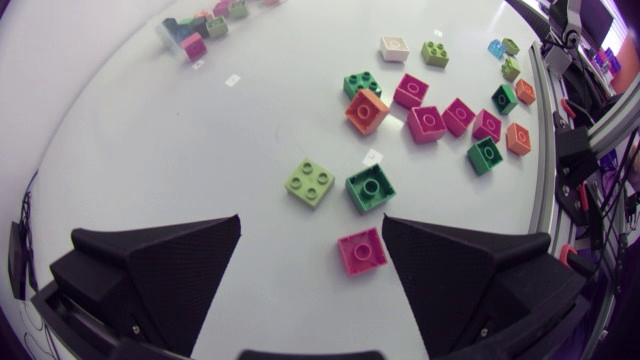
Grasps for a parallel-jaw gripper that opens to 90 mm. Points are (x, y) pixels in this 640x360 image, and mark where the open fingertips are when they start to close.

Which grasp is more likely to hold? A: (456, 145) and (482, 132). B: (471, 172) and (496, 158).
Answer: B

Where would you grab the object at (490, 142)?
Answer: [[461, 151], [498, 175]]

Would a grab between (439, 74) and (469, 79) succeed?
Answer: No

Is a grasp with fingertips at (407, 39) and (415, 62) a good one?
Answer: No

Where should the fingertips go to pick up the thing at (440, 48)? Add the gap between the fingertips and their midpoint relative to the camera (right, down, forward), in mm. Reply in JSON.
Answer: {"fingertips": [[417, 54], [450, 62]], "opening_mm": 53, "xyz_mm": [176, -149, 263]}

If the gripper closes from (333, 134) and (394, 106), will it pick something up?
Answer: Yes

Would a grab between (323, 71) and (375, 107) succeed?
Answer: No

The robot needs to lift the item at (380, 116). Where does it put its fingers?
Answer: [[335, 97], [397, 140]]

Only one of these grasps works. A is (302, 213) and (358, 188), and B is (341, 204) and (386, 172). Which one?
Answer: B

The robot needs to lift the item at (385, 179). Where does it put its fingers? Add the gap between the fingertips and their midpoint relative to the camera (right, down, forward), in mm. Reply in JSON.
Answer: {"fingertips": [[341, 206], [392, 179]], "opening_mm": 54, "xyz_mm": [51, 26, 196]}

